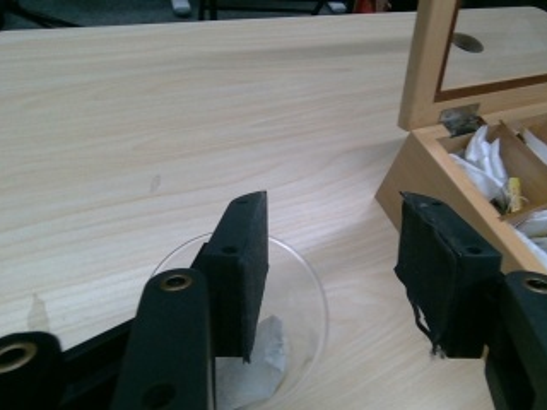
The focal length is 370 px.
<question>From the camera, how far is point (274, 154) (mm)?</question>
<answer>319 mm from the camera.</answer>
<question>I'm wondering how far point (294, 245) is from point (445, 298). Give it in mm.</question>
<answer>About 194 mm apart.</answer>
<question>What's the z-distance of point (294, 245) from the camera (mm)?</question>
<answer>268 mm.</answer>
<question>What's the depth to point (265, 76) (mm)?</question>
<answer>It's 385 mm away.</answer>
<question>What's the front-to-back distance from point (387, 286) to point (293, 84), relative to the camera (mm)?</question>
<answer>About 125 mm further away.</answer>
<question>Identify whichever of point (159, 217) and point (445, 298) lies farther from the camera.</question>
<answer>Point (159, 217) is farther.</answer>
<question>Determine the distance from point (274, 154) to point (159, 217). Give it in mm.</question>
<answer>That's roughly 108 mm.</answer>
